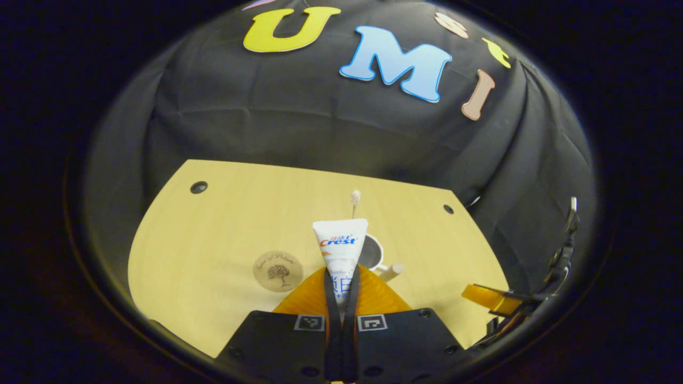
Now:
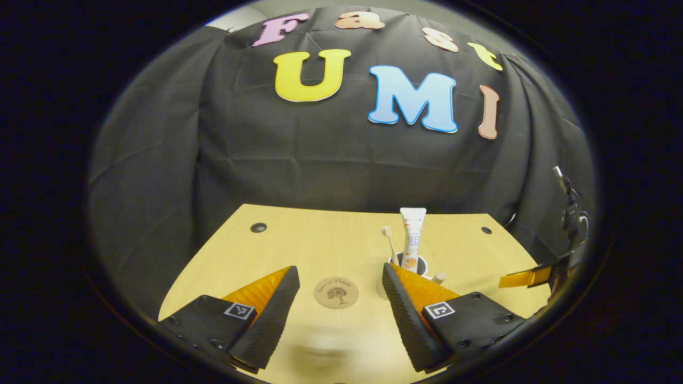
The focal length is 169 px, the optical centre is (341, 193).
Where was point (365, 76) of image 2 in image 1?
[349, 33]
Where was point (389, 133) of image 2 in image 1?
[360, 89]
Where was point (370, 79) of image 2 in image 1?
[354, 36]
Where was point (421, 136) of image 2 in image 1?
[396, 99]
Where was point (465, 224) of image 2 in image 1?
[426, 198]
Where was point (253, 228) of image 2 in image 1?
[194, 187]
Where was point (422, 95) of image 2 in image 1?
[409, 60]
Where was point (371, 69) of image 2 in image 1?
[358, 28]
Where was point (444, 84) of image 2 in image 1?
[438, 56]
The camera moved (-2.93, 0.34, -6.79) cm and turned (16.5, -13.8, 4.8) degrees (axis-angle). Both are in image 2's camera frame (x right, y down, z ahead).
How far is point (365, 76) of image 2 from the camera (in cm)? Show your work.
Match in image 1: (349, 33)
Lens distortion: too large to triangulate
Estimated depth ~ 54.0 cm
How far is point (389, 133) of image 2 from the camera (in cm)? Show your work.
Match in image 1: (360, 89)
Lens distortion: too large to triangulate
Estimated depth ~ 61.8 cm
